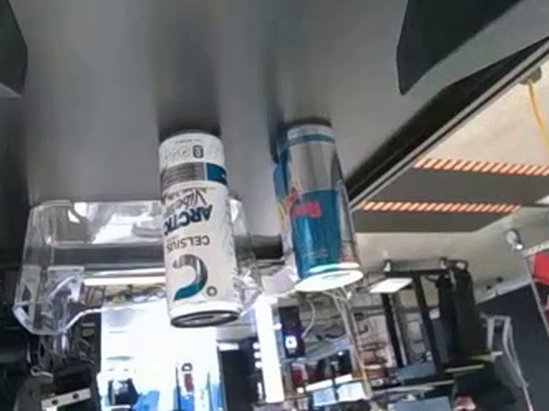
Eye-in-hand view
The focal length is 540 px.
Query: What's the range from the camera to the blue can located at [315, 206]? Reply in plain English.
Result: The blue can located at [315, 206] is at a depth of 0.45 metres.
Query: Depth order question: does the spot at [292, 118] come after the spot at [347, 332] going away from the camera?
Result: No.
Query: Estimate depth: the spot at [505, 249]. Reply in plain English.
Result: The spot at [505, 249] appears at a camera distance of 4.53 metres.
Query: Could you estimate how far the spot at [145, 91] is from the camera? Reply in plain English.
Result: The distance between the lens and the spot at [145, 91] is 0.39 metres.
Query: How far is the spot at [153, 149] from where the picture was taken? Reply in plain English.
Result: Relative to the camera, the spot at [153, 149] sits at a depth of 0.48 metres.
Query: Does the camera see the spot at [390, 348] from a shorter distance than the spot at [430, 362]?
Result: No.
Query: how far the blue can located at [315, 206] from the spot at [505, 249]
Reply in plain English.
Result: The blue can located at [315, 206] and the spot at [505, 249] are 4.50 metres apart.
